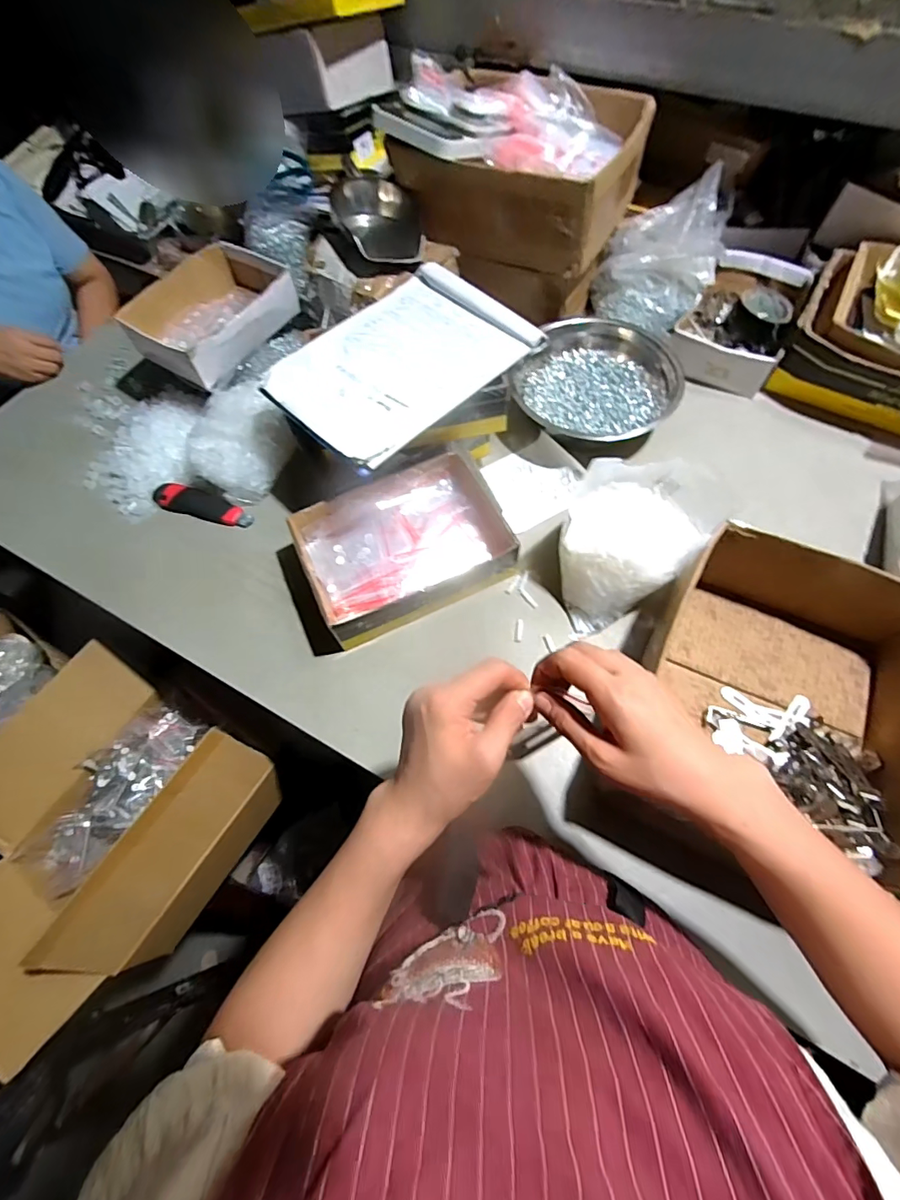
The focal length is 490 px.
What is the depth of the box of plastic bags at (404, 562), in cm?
64.0
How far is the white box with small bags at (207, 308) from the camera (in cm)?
77.3
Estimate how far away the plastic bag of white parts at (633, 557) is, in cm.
60.6
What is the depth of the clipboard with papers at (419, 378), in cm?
61.4
